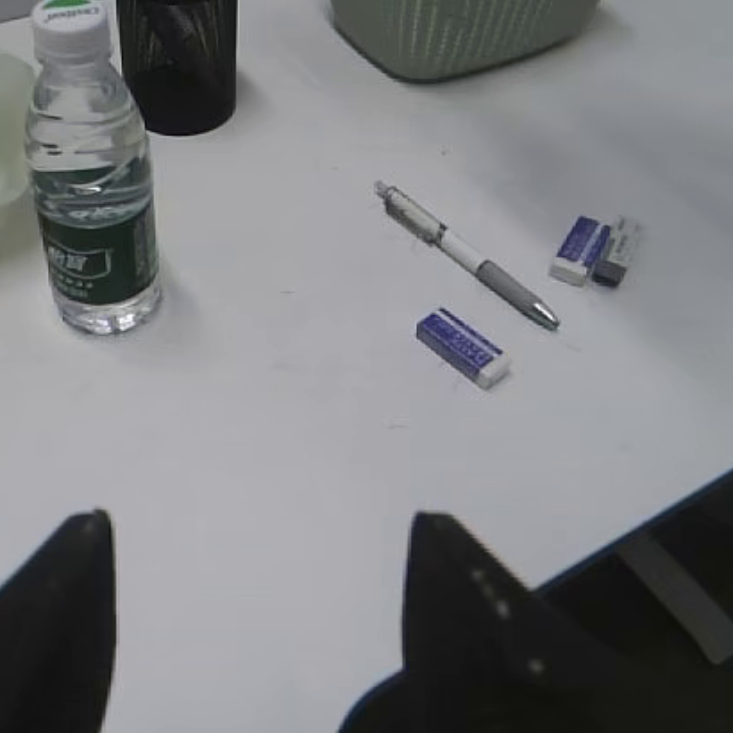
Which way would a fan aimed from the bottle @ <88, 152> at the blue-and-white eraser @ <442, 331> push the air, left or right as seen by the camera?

right

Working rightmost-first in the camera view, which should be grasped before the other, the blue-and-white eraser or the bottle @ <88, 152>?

the blue-and-white eraser

